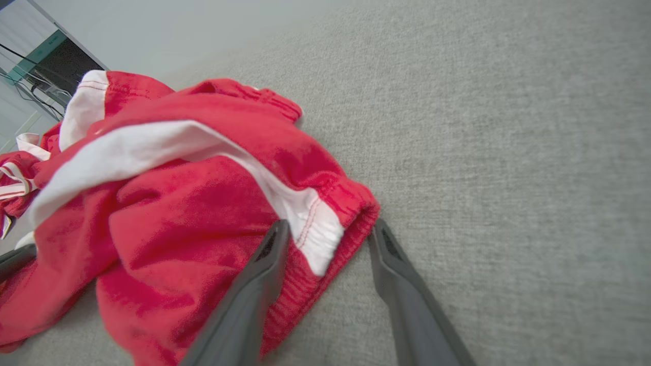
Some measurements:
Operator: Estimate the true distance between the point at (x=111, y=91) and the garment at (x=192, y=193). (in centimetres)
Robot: About 20.2 centimetres
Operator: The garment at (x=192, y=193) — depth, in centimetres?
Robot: About 8.8 centimetres
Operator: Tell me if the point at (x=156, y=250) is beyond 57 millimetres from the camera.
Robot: Yes
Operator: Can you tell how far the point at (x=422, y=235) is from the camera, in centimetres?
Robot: About 8.7 centimetres
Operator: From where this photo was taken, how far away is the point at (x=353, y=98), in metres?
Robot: About 0.147 metres
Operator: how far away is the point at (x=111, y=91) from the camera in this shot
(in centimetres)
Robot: About 21.5 centimetres
